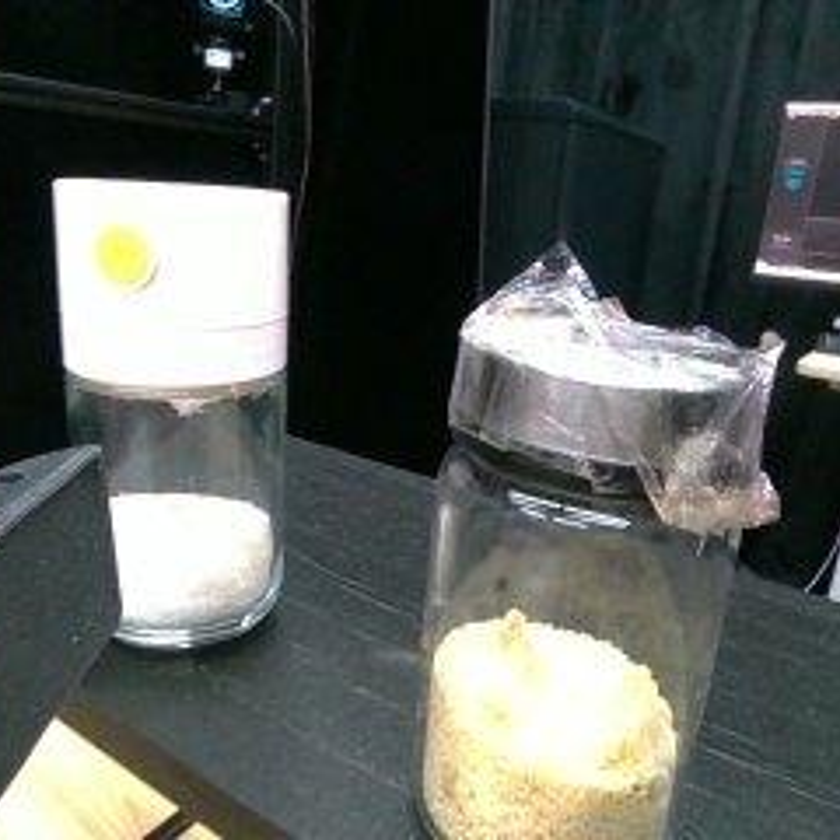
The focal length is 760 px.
Depth reading at the tall white cap (millimeters)? 177 millimeters
For my lab report, what is the width of the tall white cap (millimeters)? 55 millimeters
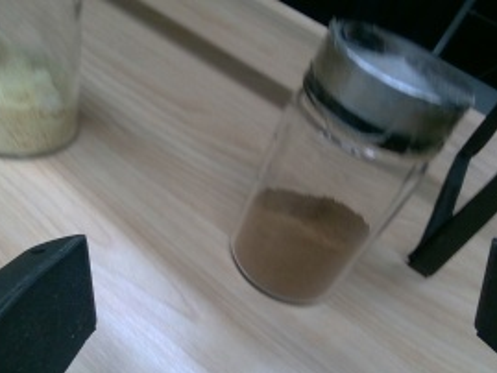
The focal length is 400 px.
Depth reading at the jar seen at <377, 106> (millimeters)? 119 millimeters
For my lab report, what is the width of the jar seen at <377, 106> (millimeters)? 54 millimeters
